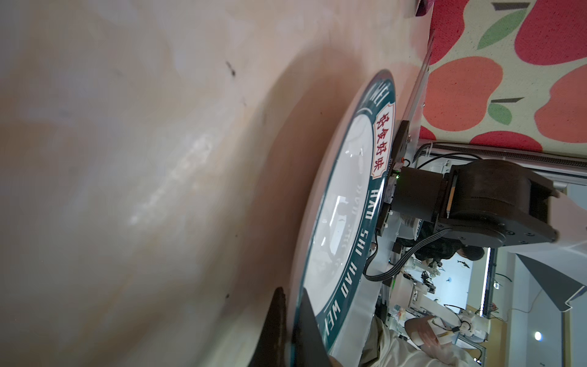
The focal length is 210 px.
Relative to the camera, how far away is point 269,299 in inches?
4.23

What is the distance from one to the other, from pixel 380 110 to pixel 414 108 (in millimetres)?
290

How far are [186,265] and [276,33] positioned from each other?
0.240 ft

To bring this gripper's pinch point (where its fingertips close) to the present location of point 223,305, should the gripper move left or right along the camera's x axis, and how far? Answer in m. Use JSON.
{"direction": "left", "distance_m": 0.025}

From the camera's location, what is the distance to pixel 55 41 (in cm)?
3.2

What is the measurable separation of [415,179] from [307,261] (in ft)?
0.83

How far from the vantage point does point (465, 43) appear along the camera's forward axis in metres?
0.38

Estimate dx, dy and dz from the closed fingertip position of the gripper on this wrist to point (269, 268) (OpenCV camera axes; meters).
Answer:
(-0.009, -0.010, 0.006)

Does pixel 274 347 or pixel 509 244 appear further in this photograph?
pixel 509 244

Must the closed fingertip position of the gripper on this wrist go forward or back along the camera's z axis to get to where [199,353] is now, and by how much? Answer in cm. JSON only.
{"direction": "back", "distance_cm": 1.9}

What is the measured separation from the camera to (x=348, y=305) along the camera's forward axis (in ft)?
0.62

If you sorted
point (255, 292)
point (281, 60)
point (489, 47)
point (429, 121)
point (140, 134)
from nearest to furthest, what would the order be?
point (140, 134)
point (281, 60)
point (255, 292)
point (489, 47)
point (429, 121)

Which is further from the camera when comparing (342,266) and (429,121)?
(429,121)

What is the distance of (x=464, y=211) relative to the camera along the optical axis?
21.8 cm

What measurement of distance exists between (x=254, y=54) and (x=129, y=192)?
0.05m

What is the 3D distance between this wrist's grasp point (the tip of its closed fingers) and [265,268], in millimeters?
16

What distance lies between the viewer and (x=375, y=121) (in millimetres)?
146

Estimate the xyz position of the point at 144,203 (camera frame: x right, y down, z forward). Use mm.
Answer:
(-34, 5, 48)

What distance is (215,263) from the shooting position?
0.233ft

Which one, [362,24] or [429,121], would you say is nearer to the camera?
[362,24]

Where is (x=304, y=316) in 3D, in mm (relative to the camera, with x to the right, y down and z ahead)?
(5, 46, 73)

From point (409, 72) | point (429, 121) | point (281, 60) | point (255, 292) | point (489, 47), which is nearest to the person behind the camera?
point (281, 60)

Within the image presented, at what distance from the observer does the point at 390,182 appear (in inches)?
10.79

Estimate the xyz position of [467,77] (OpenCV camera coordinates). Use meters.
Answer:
(0.368, -0.195, 0.421)

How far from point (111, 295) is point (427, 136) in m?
0.70

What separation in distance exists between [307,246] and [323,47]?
0.256ft

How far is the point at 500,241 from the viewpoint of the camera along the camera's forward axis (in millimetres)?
214
